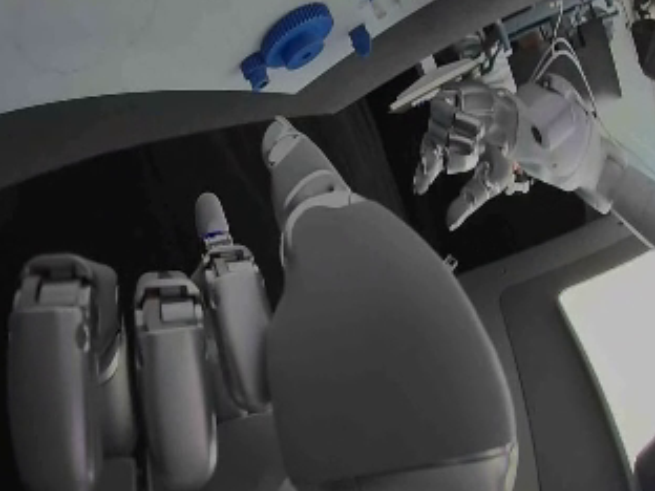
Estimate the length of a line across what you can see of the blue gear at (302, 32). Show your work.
Real span ≈ 5.7 cm
Edge pixels: (268, 67), (326, 9)
Span in the image = √((326 − 268)² + (67 − 9)²) = 82 px
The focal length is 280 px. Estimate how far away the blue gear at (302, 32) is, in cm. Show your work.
Distance = focal length × real span / span in the image = 280 × 5.7 / 82 = 19.5 cm
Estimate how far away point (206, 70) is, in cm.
18.9
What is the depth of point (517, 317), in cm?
191.1
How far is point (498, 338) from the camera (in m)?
1.848
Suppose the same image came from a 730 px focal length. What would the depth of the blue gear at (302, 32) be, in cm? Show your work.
Distance = focal length × real span / span in the image = 730 × 5.7 / 82 = 50.7 cm
